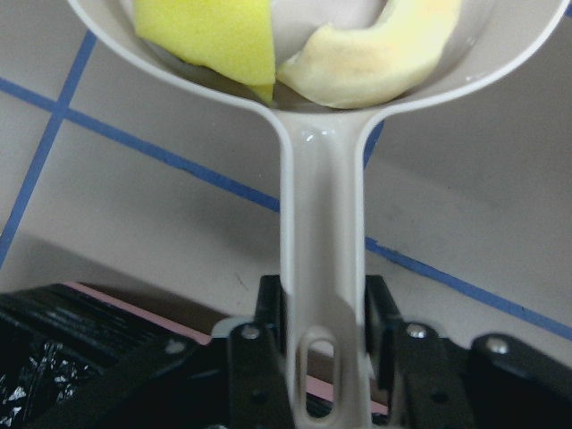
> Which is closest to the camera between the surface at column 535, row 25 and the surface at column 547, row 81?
The surface at column 535, row 25.
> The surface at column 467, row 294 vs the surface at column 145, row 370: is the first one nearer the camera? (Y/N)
N.
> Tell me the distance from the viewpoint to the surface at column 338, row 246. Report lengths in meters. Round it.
About 0.15m.
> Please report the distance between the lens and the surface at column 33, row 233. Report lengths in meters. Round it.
About 0.34m.
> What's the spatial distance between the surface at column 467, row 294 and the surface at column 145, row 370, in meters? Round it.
About 0.31m.
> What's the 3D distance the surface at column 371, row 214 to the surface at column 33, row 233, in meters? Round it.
About 0.28m.
